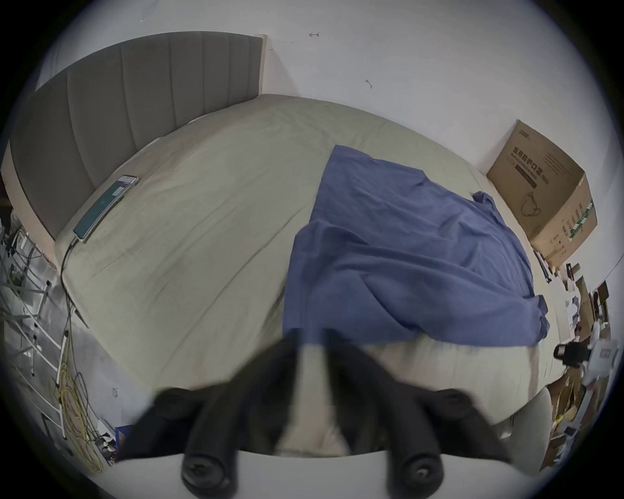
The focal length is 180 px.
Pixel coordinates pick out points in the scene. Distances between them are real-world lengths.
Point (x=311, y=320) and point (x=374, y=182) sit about 0.27 m from each other.
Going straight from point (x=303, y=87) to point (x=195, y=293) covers 1.11 m.
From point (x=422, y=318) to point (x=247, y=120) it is 0.61 m.
